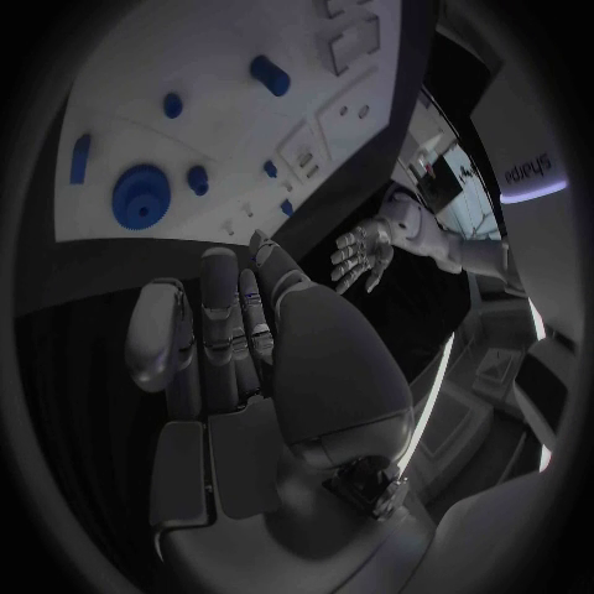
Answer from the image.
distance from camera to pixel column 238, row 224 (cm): 25.1
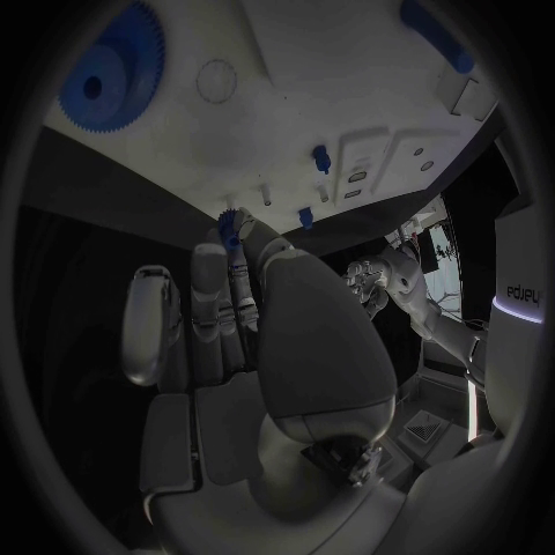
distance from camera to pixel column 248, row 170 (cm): 13.3
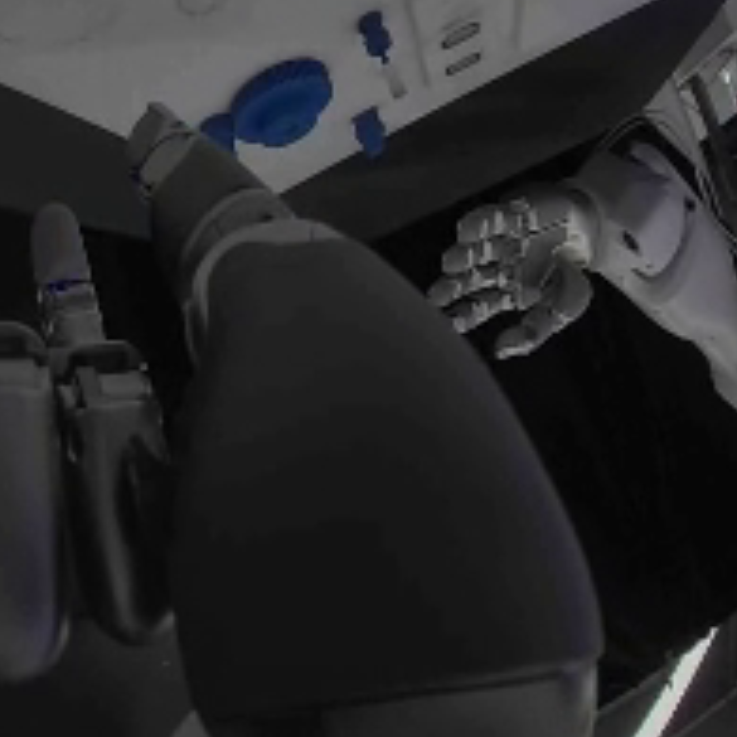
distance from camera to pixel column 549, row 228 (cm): 44.6
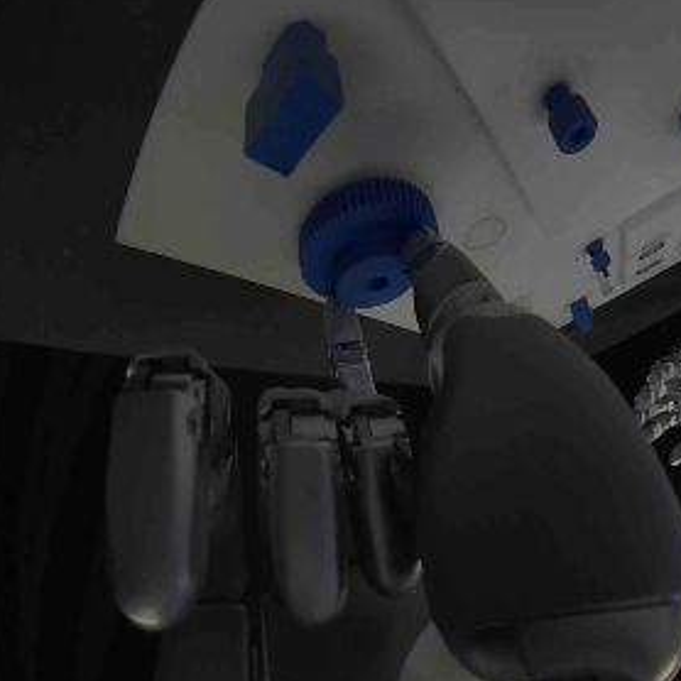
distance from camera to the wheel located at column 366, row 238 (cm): 11.7
